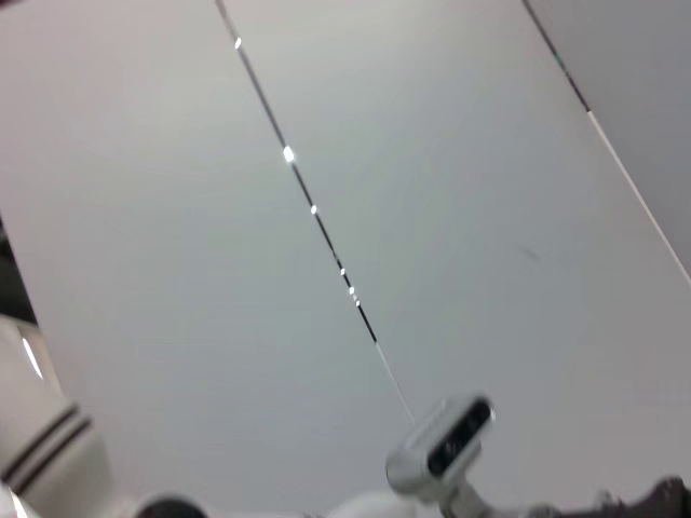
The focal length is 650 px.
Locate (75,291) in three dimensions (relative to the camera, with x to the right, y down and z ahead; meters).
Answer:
(-0.369, 0.042, 0.876)

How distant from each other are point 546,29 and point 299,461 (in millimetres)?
679

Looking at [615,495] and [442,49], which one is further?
[442,49]

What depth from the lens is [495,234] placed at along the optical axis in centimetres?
87.4

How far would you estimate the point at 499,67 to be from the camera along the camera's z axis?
3.023ft

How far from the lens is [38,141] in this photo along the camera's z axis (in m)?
0.92

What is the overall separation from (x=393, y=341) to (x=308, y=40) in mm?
445

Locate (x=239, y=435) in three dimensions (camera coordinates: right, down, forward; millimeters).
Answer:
(-144, 222, 832)

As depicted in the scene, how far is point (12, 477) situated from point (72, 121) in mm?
605

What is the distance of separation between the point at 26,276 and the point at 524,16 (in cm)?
77.4

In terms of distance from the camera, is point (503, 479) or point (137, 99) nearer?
point (503, 479)

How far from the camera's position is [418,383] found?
83.8 cm

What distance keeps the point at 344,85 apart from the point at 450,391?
0.44 meters

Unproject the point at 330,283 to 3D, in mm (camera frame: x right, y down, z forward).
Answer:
(-29, 30, 868)

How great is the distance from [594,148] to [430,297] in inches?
11.96

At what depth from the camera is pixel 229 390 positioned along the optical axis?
844 millimetres

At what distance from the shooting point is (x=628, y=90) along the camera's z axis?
0.84 meters

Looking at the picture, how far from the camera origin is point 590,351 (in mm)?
839

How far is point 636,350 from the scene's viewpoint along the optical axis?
838mm

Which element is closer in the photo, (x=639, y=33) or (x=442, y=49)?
(x=639, y=33)

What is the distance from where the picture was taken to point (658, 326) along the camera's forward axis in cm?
84.3
